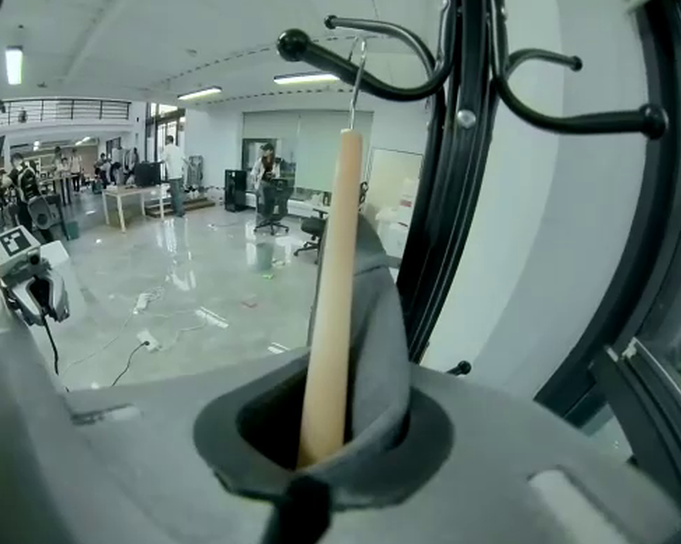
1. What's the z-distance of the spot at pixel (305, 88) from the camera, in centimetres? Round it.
319 centimetres.
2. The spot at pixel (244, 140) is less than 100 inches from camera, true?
No.
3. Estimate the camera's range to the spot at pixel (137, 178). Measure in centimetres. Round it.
270 centimetres.
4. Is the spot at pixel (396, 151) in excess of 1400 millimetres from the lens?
Yes.
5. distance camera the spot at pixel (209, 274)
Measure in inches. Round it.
86 inches.
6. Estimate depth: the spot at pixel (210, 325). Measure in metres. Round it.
1.58 metres.
